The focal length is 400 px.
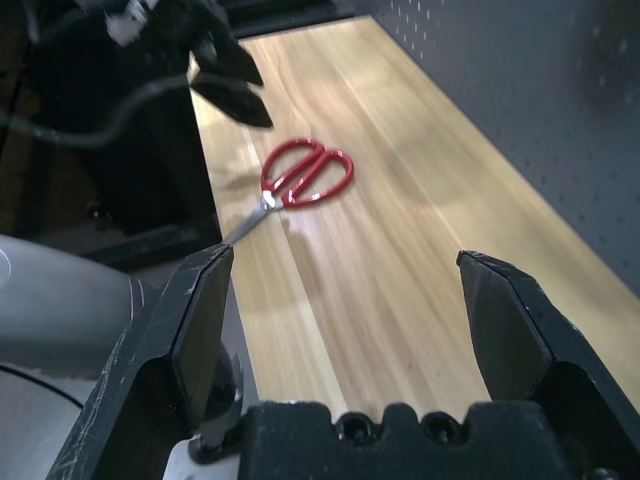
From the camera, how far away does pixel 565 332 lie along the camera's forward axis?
0.082 meters

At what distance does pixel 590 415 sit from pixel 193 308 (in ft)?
0.264

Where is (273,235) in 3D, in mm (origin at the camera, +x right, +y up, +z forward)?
(-35, 2, 345)

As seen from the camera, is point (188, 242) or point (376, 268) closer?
point (376, 268)

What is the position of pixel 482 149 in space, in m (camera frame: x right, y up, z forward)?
(0.172, 0.089, 0.403)

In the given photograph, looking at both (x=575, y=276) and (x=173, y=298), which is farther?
(x=575, y=276)

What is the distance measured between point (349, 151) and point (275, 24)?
0.560 m

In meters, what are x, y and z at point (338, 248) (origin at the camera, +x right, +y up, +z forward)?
(0.021, -0.009, 0.333)

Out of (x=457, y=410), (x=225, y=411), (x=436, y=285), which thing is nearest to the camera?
(x=457, y=410)

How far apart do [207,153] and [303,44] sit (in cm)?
25.3

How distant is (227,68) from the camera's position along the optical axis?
0.313 metres

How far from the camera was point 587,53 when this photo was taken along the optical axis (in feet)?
0.927

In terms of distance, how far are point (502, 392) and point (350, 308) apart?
205 millimetres

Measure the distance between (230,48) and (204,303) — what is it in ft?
0.927

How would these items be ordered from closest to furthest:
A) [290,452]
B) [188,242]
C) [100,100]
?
[290,452] → [100,100] → [188,242]

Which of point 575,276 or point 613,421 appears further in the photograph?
point 575,276

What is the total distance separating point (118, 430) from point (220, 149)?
384 mm

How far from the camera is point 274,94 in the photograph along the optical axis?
48.3 cm

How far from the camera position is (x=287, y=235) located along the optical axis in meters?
0.344

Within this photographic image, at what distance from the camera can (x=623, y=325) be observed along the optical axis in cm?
28.0

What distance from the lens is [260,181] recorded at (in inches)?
15.12

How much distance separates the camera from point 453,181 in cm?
37.7

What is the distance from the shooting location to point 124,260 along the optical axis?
974 mm
